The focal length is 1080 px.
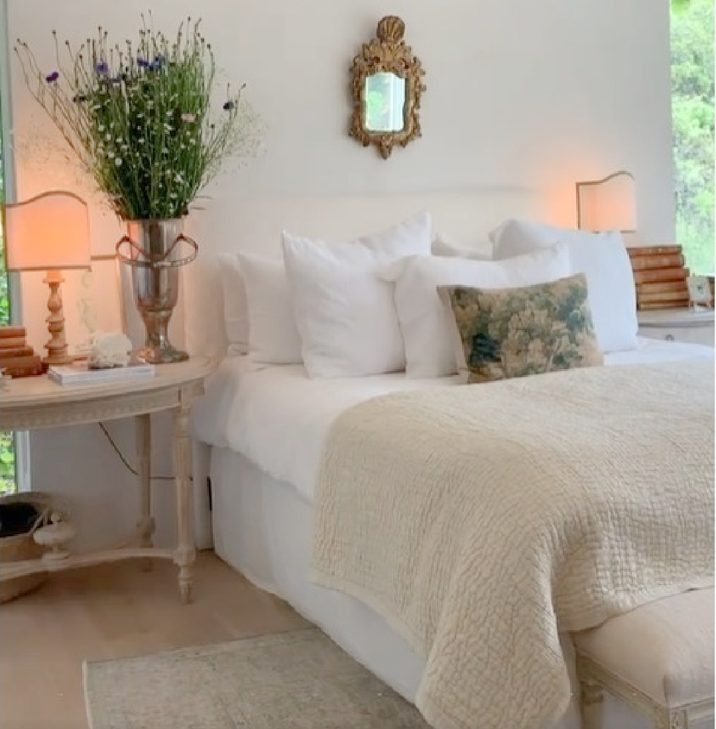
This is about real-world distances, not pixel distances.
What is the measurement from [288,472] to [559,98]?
2214 mm

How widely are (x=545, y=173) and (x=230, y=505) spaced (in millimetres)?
1867

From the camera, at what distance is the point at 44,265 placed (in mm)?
3049

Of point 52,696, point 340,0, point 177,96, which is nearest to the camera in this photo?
point 52,696

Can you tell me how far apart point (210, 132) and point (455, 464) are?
190 cm

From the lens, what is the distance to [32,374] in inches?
123

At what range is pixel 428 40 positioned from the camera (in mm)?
4004

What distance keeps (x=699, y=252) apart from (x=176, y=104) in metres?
2.96

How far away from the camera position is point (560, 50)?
427 cm

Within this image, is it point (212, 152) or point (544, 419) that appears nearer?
point (544, 419)

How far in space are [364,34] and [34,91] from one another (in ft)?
3.95

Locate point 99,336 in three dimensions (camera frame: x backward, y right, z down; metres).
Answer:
(-3.07, -0.74, -0.08)

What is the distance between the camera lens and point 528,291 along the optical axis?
9.86 feet

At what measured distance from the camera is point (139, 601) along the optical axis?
10.5 ft

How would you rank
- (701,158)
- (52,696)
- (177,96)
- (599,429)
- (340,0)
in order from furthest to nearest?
(701,158) → (340,0) → (177,96) → (52,696) → (599,429)

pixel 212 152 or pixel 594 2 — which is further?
pixel 594 2

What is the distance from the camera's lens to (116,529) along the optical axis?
11.9 ft

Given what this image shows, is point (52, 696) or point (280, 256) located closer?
point (52, 696)

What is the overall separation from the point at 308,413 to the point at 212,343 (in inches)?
35.3

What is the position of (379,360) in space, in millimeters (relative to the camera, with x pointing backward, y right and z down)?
(-3227, 65, -13)

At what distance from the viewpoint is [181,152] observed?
127 inches

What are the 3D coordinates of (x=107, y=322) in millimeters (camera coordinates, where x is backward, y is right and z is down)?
(-3543, -826, -139)

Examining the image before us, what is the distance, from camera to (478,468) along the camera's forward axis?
208cm
